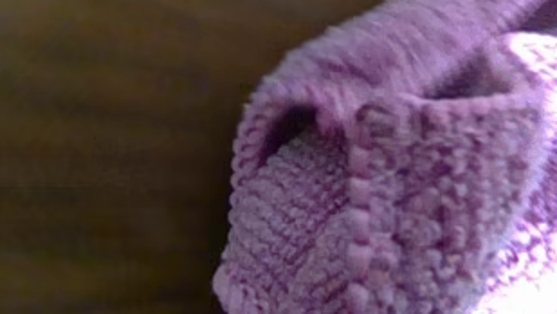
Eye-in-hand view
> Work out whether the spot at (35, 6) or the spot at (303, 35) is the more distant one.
spot at (303, 35)
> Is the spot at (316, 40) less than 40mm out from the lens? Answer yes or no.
No
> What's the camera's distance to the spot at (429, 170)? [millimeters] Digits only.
72
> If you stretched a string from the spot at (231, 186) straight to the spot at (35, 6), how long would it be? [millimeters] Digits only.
40
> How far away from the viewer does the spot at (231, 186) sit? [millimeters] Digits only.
92
